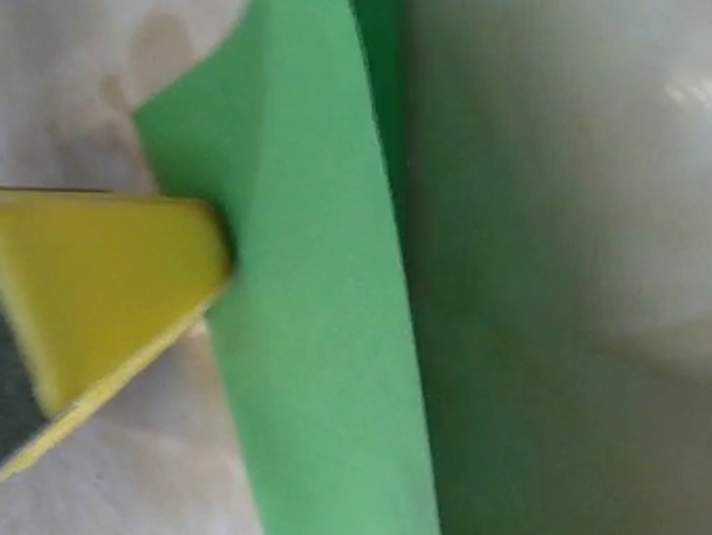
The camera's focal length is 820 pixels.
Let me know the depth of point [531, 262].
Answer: 3.9 inches
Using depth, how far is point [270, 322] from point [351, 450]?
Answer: 1.1 inches
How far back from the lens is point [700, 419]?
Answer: 3.4 inches
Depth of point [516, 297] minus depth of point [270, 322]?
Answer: -1.6 inches
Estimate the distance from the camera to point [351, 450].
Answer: 5.1 inches
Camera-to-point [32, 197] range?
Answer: 5.5 inches
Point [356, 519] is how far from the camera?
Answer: 5.3 inches
